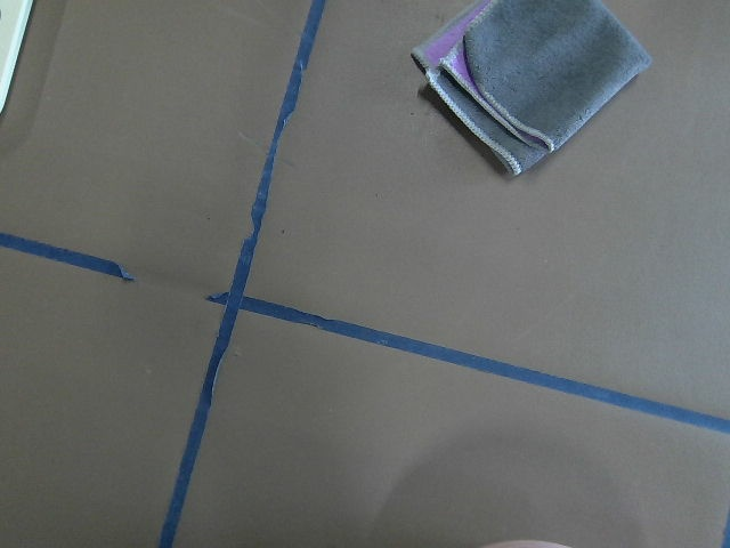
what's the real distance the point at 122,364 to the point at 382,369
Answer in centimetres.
About 18.6 centimetres.
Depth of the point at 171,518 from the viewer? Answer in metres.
Roughly 0.374 metres.
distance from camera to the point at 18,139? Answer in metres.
About 0.379 metres.
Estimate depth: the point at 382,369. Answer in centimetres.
About 38.6 centimetres from the camera.
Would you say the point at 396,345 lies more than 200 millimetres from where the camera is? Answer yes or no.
Yes
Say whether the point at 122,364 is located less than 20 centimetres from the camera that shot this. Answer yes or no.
No
